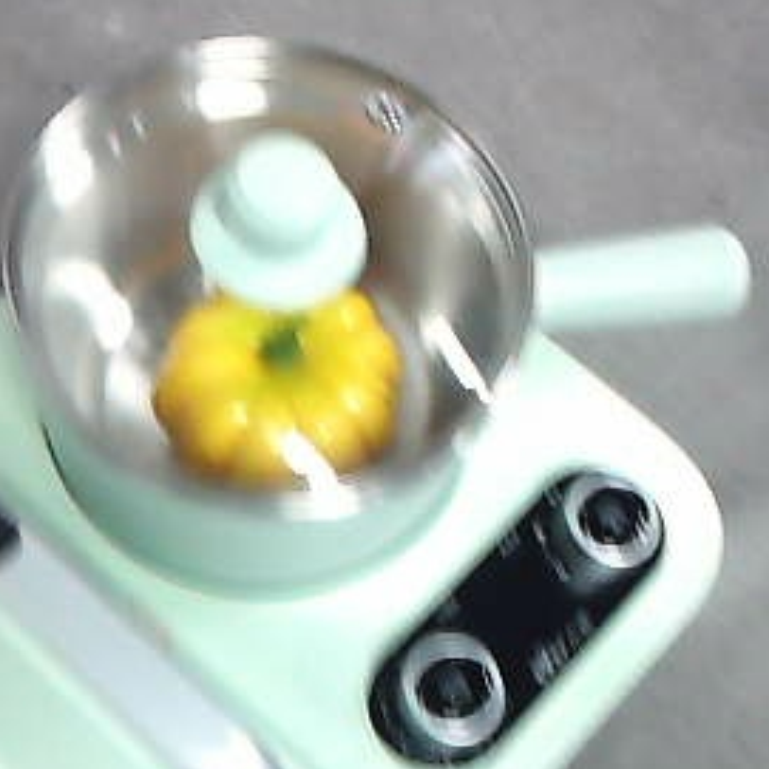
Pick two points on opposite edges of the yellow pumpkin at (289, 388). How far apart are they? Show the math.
Physical span: about 7.7 cm
Edge pixels: (154, 395), (397, 384)
Span in the image = sqrt((397 - 154)^2 + (395 - 384)^2) = 243 px
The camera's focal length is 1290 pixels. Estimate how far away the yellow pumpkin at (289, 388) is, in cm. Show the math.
Distance = focal length * physical span / span in the image = 1290 * 7.7 / 243 = 40.9 cm
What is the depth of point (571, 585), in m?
0.45
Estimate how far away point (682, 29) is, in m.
0.62
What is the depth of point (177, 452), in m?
0.40
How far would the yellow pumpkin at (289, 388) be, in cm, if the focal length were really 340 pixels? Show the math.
Distance = focal length * physical span / span in the image = 340 * 7.7 / 243 = 10.8 cm
